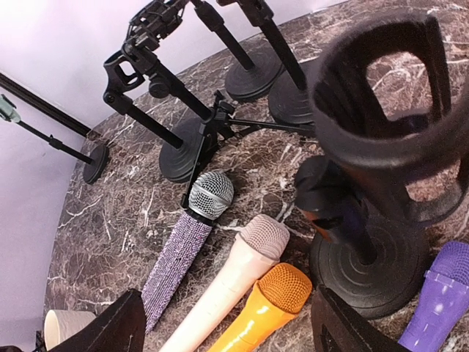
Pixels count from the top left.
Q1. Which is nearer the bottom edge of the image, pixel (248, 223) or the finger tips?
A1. the finger tips

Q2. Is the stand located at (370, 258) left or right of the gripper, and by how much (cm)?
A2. 10.9 cm to the right

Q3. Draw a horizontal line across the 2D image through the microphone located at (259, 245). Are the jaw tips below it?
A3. yes

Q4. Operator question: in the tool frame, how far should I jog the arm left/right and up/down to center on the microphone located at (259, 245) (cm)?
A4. 2.8 cm to the right / 6.1 cm down

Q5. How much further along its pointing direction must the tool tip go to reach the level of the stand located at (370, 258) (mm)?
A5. 60 mm

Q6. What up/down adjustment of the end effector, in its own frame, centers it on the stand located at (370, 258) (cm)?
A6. 4.1 cm down

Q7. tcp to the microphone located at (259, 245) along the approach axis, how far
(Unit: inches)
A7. 4.2 in

